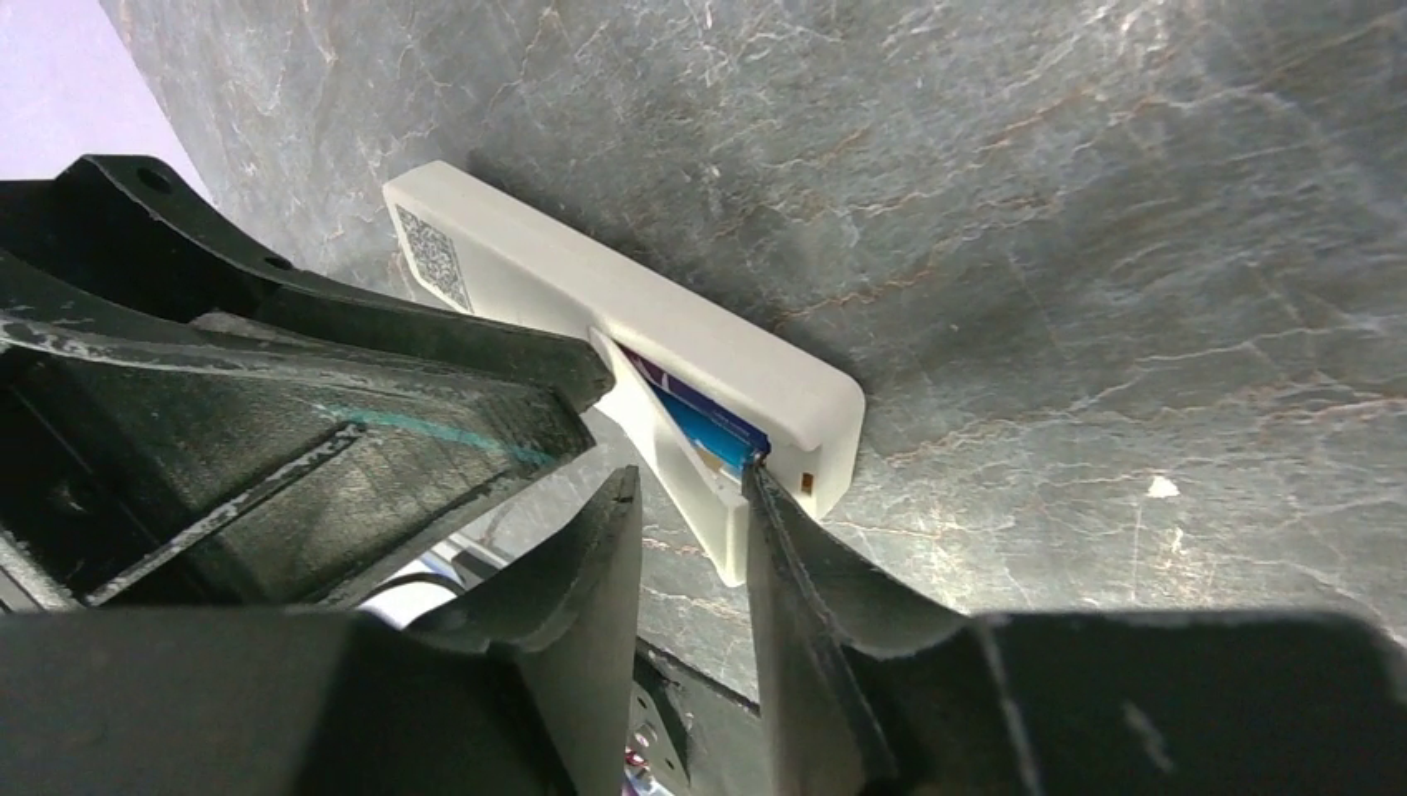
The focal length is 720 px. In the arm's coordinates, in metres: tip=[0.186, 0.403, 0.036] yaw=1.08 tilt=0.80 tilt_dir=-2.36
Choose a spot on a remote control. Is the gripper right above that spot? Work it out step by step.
Remote control: pixel (550, 291)
Going straight down, the gripper lands at: (701, 476)
Gap right in the picture ≈ -0.049 m
Gap up in the picture ≈ 0.025 m
Picture right, in the arm's axes = (cos(yaw), sin(yaw)) = (cos(1.08), sin(1.08)) = (0.471, 0.882)
Picture up, in the arm's axes = (-sin(yaw), cos(yaw)) = (-0.882, 0.471)
Move = gap right × picture right + gap up × picture up = -0.049 × (0.471, 0.882) + 0.025 × (-0.882, 0.471) = (-0.045, -0.031) m
New position = tip + move = (0.186, 0.403) + (-0.045, -0.031) = (0.141, 0.372) m
Length of the move = √((-0.045)² + (-0.031)²) = 0.055 m
Lined up (within 0.02 m)? 0.055 ≥ 0.02, so no
